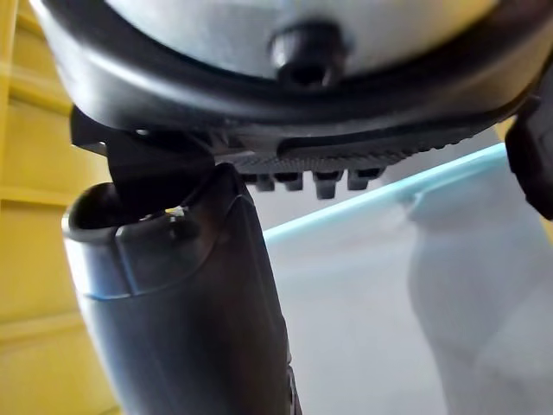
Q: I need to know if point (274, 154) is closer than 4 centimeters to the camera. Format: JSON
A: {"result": false}
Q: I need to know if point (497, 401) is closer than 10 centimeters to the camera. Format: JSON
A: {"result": false}
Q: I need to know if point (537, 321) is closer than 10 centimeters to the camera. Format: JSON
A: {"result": false}
